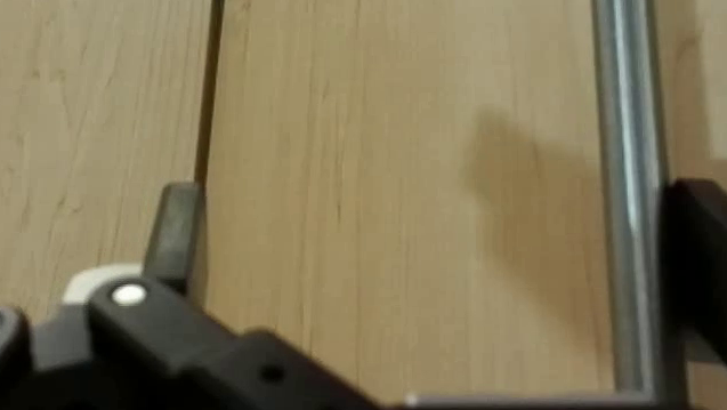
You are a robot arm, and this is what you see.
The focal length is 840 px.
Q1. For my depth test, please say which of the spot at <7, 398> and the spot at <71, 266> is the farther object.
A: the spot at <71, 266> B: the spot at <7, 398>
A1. A: the spot at <71, 266>

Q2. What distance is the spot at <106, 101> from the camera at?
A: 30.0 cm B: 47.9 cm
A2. B: 47.9 cm

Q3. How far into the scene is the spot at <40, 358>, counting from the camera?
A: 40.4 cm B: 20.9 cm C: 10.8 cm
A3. C: 10.8 cm

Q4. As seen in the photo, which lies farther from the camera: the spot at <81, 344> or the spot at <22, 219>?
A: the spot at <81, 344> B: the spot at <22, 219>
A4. B: the spot at <22, 219>

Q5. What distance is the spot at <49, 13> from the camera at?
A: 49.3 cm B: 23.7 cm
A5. A: 49.3 cm

